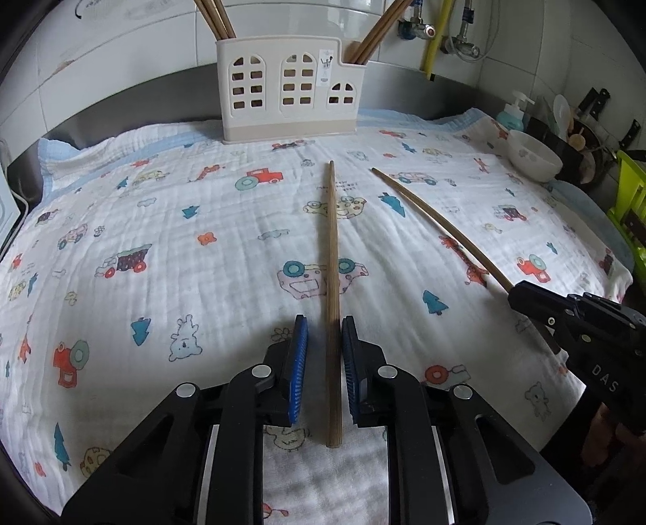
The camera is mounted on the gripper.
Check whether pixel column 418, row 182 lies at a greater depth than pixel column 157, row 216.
yep
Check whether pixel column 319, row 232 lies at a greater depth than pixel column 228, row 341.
yep
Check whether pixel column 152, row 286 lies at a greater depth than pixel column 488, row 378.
yep
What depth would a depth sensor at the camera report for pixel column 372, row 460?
about 8.2 cm
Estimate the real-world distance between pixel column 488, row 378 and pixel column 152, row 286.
about 21.2 cm
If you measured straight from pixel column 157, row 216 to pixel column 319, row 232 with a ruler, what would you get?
about 14.4 cm
